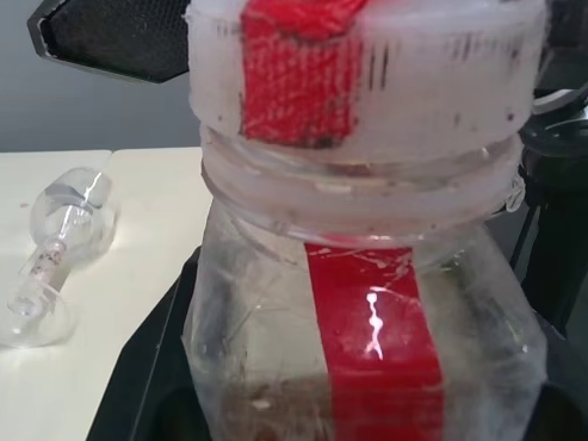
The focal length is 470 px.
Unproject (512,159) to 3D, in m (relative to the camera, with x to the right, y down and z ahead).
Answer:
(0.030, -0.008, 0.064)

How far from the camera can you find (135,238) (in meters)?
0.45

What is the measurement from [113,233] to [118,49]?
1.299 feet

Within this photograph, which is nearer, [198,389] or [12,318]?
[198,389]

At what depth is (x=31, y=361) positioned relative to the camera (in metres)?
0.34

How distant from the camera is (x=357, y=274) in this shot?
6.2 centimetres

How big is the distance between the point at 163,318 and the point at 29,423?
0.965ft

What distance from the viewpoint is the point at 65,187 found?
44.6cm

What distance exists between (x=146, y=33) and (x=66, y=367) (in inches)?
11.88

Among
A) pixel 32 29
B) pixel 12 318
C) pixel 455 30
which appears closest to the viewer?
pixel 455 30

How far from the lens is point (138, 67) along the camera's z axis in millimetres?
101

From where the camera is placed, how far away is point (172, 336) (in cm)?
6.7

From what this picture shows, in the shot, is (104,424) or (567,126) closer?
(104,424)

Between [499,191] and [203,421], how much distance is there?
0.05 metres

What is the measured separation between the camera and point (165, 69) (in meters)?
0.11

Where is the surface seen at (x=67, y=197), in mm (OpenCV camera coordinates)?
(-209, -22, 432)

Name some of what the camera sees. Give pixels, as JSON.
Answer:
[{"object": "wine glass", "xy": [55, 261]}]

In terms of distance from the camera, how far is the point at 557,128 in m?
0.26
